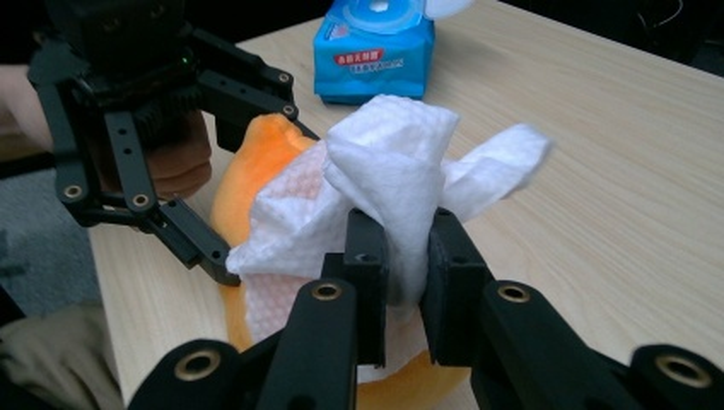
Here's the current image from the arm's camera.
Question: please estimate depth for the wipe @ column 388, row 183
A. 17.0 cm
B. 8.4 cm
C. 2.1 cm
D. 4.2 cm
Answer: B. 8.4 cm

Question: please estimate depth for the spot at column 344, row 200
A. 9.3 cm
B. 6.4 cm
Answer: A. 9.3 cm

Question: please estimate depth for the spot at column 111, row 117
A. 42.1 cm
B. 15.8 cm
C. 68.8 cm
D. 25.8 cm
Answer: B. 15.8 cm

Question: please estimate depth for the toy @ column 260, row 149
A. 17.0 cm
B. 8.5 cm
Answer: A. 17.0 cm

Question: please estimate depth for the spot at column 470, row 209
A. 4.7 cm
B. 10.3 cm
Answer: B. 10.3 cm

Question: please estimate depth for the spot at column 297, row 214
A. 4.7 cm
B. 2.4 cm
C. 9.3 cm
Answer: C. 9.3 cm

